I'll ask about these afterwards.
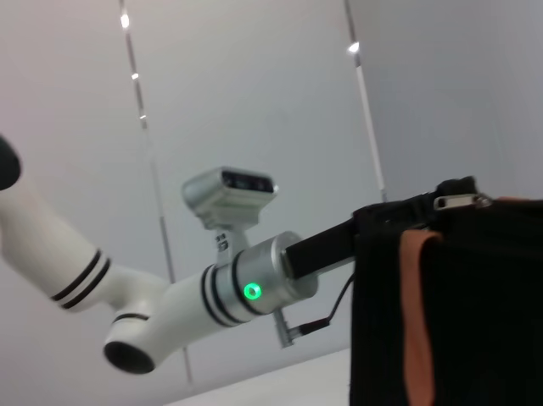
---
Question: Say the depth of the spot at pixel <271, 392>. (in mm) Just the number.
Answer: 790

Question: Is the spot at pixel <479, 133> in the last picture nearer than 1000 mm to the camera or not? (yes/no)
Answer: Yes.

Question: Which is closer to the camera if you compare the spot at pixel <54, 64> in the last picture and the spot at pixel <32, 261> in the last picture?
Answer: spot at pixel <32, 261> in the last picture

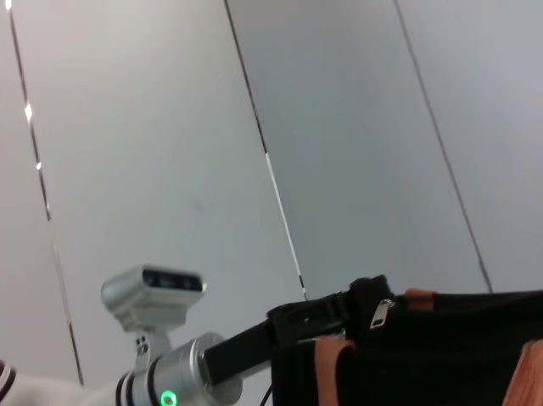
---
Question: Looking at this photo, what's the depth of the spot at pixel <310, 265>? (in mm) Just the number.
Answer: 937

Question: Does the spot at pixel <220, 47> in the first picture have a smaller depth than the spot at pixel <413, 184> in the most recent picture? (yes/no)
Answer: No.

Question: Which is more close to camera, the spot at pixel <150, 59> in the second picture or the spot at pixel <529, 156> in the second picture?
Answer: spot at pixel <529, 156> in the second picture

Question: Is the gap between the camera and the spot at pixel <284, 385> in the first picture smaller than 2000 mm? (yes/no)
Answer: Yes.

